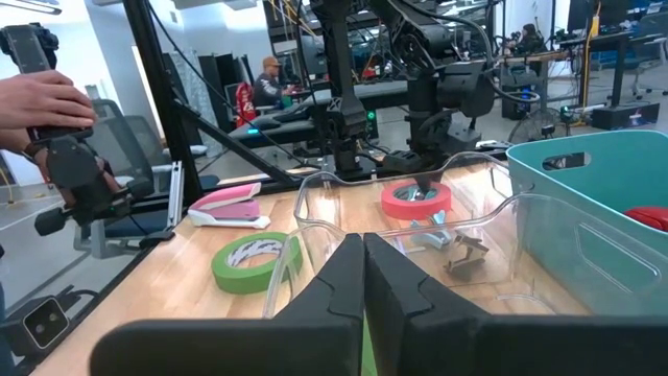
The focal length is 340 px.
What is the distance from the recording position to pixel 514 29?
444.4cm

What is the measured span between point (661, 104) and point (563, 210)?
470.7 centimetres

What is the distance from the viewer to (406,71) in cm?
53.3

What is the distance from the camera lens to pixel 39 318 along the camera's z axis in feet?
1.207

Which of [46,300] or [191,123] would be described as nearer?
[46,300]

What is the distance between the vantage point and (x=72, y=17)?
353.3 cm

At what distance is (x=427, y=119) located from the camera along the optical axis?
0.534m

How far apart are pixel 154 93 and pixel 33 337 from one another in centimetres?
46.9

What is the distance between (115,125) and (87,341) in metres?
1.823

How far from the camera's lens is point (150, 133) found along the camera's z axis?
7.131ft

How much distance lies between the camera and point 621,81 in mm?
3496

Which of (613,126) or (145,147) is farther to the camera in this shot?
(613,126)

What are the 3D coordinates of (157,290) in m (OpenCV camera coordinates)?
(-0.241, 0.138, 0.464)

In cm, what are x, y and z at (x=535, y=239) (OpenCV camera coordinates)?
(22.5, 5.5, 37.3)

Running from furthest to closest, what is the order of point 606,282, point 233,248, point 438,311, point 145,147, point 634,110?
point 634,110, point 145,147, point 233,248, point 606,282, point 438,311

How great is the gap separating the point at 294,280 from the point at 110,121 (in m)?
1.884

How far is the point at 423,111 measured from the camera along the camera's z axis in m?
0.534

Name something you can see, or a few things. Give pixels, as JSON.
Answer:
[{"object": "person", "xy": [43, 99]}]
